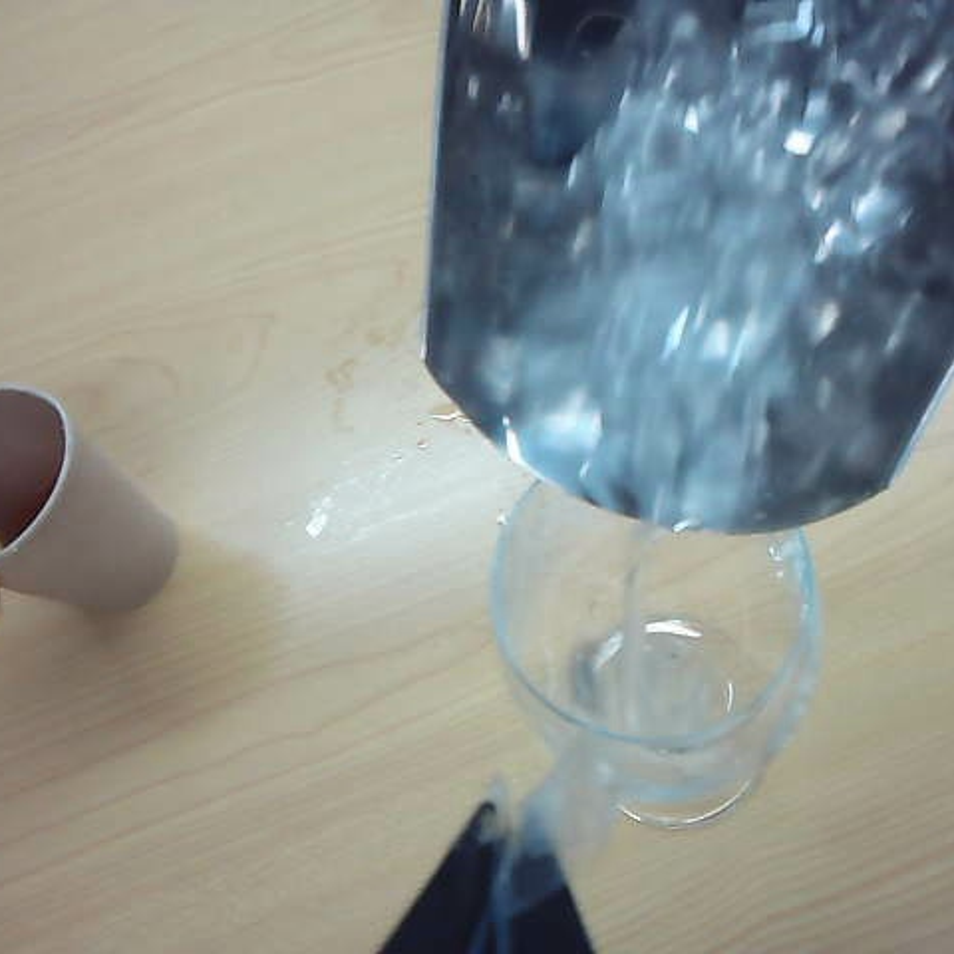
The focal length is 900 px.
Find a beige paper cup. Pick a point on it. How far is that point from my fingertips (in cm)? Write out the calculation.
Where the fingertips would meet: at (505, 841), depth ≈ 9.5 cm
Beige paper cup: at (88, 545), depth ≈ 35.2 cm
Forward = object depth - fingertip depth = 35.2 - 9.5 = 25.7 cm
Right of the fingertips ≈ -18.6 cm
Down from the fingertips ≈ -1.2 cm
Total distance = √(forward² + right² + down²) = √(25.7² + (-18.6)² + (-1.2)²) = 31.7 cm
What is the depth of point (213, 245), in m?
0.489
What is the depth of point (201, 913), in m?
0.350
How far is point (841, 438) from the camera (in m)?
0.159
